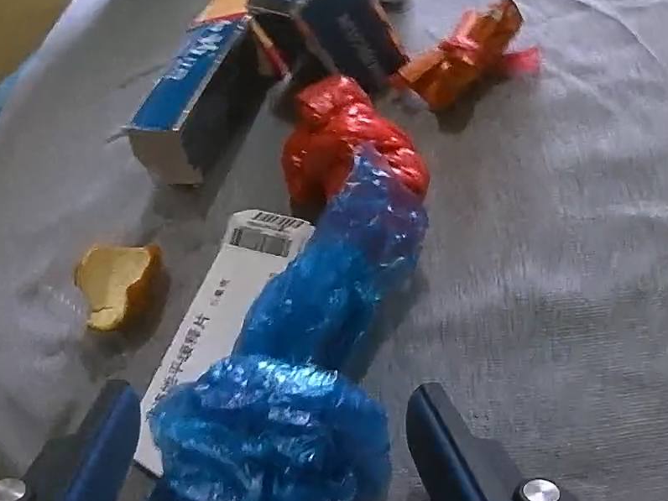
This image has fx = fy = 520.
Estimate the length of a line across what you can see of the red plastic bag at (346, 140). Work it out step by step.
Actual span ~ 5.1 cm
Endpoints: (282, 151), (402, 131)
Apparent span = sqrt((402 - 282)**2 + (151 - 131)**2) = 122 px
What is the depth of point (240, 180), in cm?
26.0
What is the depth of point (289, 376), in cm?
13.6
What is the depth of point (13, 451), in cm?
22.7
